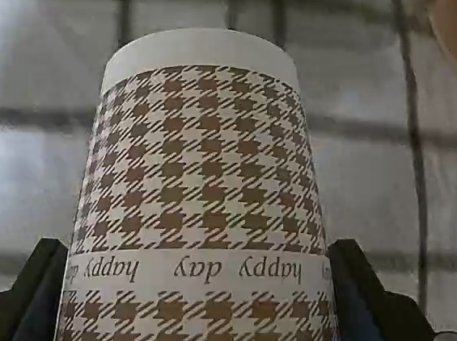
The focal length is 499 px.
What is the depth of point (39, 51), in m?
0.18
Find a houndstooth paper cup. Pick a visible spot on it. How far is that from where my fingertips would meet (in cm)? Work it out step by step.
Where the fingertips would meet: pixel (195, 251), depth ≈ 13.1 cm
Houndstooth paper cup: pixel (197, 261), depth ≈ 8.1 cm
Forward = object depth - fingertip depth = 8.1 - 13.1 = -5.0 cm
Right of the fingertips ≈ 0.0 cm
Down from the fingertips ≈ -1.2 cm
Total distance = sqrt(forward^2 + right^2 + down^2) = sqrt((-5.0)^2 + 0.0^2 + (-1.2)^2) = 5.1 cm
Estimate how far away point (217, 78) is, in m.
0.10
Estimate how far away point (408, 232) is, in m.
0.19
